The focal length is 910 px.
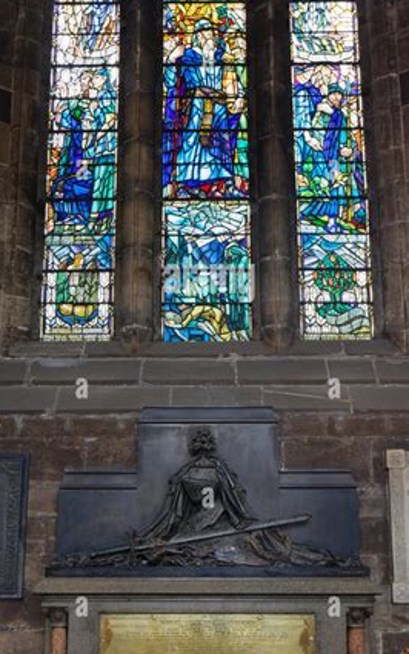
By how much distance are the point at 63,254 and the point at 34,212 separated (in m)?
0.51

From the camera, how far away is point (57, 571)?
673 centimetres

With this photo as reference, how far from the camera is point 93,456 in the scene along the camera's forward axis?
25.8 ft

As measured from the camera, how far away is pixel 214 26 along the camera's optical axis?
384 inches

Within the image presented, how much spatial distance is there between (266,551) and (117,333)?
2.80 meters

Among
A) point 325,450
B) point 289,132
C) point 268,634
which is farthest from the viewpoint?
point 289,132

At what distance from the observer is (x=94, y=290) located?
9.02 meters

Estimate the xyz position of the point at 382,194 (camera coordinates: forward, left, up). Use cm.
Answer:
(909, -177, 133)

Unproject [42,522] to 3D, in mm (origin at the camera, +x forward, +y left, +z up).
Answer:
(7693, 1362, -1646)

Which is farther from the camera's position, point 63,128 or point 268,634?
point 63,128

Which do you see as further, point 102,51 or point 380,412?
point 102,51

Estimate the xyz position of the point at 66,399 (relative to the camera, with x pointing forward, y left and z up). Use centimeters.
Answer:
(810, 122, -65)

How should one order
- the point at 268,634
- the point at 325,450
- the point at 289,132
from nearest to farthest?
the point at 268,634, the point at 325,450, the point at 289,132

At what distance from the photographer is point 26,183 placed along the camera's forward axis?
9122mm

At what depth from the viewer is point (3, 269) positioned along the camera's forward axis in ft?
28.8

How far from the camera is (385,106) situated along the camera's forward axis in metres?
9.24

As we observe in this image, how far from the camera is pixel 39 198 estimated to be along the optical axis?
9232 mm

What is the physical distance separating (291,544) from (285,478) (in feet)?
2.32

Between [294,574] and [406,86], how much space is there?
507cm

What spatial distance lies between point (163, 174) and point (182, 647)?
15.7 ft

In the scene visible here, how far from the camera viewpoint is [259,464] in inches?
299

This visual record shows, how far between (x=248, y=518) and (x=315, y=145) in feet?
13.6

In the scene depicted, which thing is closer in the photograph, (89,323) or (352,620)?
(352,620)
